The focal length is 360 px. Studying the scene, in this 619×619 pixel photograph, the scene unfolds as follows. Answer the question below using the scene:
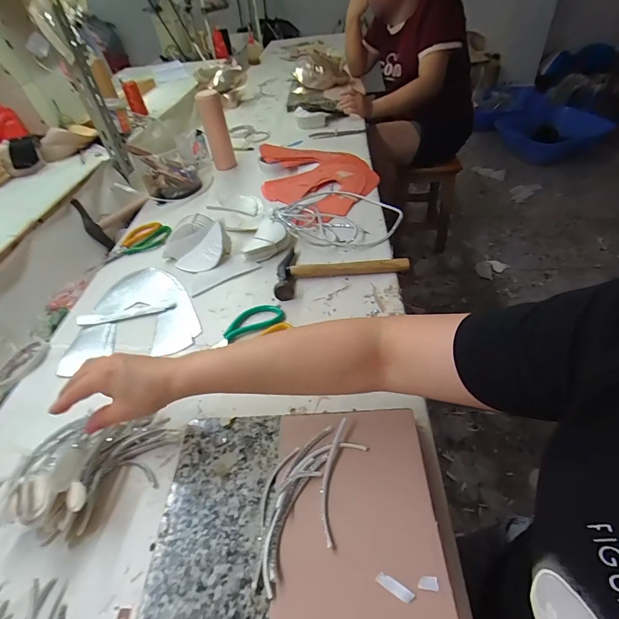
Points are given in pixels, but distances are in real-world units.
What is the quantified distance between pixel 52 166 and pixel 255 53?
5.113 feet

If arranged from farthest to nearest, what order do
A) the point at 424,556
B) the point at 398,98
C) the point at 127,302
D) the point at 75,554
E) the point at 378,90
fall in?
the point at 378,90
the point at 398,98
the point at 127,302
the point at 75,554
the point at 424,556

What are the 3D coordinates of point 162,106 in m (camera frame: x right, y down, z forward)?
(-0.624, -0.861, 1.524)

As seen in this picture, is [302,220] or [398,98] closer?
[302,220]

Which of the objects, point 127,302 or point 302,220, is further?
point 302,220

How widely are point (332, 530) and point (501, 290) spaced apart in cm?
156.6

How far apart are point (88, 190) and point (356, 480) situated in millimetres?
876

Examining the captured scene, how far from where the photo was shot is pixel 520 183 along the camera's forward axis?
2252mm

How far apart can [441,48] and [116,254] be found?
127.2cm

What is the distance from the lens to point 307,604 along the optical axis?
1.030ft

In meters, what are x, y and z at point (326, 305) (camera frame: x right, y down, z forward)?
(0.029, -0.007, 0.616)

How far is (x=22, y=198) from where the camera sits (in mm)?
830

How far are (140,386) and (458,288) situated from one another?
5.147 feet

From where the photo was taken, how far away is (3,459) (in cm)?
45.9

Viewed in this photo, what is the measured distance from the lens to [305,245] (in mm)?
722

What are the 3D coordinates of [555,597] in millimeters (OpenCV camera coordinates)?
(147, 172, 214)

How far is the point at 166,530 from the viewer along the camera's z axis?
369mm

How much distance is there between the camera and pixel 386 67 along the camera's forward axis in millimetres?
1431

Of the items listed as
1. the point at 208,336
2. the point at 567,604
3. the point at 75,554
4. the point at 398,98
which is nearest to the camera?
the point at 567,604

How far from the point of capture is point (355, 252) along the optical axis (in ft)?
2.345

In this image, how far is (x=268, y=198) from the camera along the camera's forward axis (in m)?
0.909

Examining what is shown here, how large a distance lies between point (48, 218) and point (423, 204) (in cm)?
186.7

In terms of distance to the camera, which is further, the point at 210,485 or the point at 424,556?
the point at 210,485
